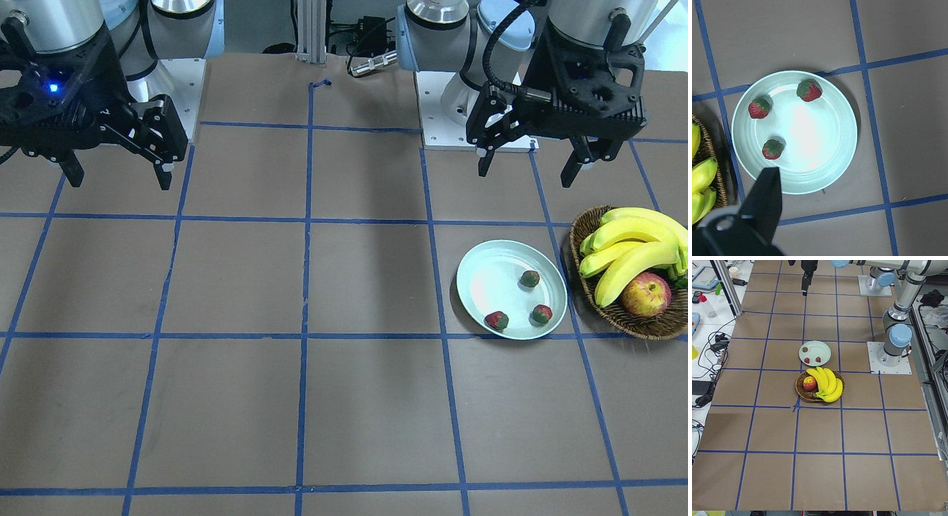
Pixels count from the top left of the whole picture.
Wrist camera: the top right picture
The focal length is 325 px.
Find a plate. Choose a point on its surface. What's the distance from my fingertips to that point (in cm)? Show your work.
Where the fingertips would meet: at (877, 173), depth ≈ 15.9 cm
Plate: at (817, 141), depth ≈ 52.6 cm
Ahead = object depth − fingertip depth = 52.6 − 15.9 = 36.7 cm
Right of the fingertips ≈ -7.1 cm
Down from the fingertips ≈ 3.7 cm
Distance = √(ahead² + right² + down²) = √(36.7² + (-7.1)² + 3.7²) = 37.6 cm
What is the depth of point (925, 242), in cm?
55.1
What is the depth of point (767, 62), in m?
0.515
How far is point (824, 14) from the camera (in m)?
0.502
